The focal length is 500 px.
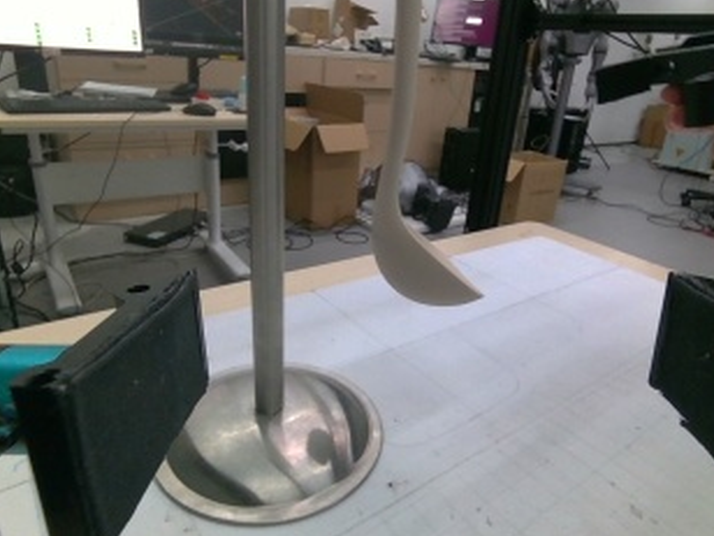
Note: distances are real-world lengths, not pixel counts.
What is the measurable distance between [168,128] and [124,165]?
533 mm

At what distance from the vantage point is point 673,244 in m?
2.884

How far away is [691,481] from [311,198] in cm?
226.5

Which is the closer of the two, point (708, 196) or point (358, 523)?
point (358, 523)

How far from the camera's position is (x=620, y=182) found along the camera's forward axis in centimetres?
427.0

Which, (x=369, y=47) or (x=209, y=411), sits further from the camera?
(x=369, y=47)

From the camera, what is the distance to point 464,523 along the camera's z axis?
28.1cm

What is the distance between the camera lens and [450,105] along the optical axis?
3.458 meters

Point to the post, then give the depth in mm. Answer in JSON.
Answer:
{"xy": [265, 198], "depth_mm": 271}

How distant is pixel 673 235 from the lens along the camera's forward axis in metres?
3.032

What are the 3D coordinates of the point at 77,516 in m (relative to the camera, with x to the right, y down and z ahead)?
(-0.034, 0.030, 0.063)

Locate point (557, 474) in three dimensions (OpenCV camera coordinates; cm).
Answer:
(12.9, 13.2, 31.6)

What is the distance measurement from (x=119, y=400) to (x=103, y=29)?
187.5 centimetres

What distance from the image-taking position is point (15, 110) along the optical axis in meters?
1.390

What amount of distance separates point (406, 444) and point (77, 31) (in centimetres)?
174.1

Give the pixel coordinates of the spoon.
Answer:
[420, 272]

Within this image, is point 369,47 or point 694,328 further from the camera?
point 369,47

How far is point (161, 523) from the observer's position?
27.2 centimetres

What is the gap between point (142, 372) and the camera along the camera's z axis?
77 millimetres
